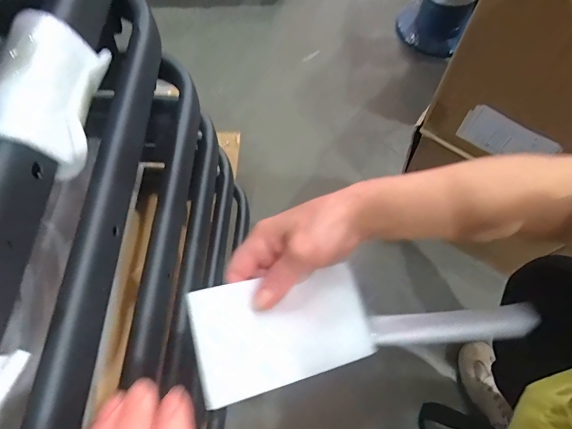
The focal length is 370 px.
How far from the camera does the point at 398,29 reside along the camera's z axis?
3.438 feet

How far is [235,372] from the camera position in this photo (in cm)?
25.2

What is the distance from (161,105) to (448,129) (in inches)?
15.48

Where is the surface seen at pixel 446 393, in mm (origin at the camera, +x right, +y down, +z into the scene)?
(280, 313, 640)

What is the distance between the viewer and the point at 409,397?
2.207 ft

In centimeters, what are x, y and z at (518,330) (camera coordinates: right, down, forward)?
(18.2, 9.1, 28.7)

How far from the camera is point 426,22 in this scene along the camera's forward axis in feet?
3.308

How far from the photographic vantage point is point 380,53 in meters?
1.035

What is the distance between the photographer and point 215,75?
0.959 meters

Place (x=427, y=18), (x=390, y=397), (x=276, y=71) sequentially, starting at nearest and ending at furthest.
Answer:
(x=390, y=397)
(x=276, y=71)
(x=427, y=18)

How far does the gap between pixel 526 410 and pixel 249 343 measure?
18.5 cm

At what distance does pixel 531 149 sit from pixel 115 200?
0.467 meters

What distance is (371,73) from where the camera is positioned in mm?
1008

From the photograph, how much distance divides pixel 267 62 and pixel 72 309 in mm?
780

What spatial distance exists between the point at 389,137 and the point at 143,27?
664 millimetres

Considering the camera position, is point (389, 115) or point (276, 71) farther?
point (389, 115)

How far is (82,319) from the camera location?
0.731 feet

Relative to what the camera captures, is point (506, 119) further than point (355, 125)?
No

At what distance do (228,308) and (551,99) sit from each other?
39.0 cm

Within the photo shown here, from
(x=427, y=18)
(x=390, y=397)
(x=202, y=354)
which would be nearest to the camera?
(x=202, y=354)

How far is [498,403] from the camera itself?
55.6 centimetres

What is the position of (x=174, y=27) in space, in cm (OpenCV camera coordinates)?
(-31.2, -52.3, 102.4)

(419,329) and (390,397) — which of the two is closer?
(419,329)
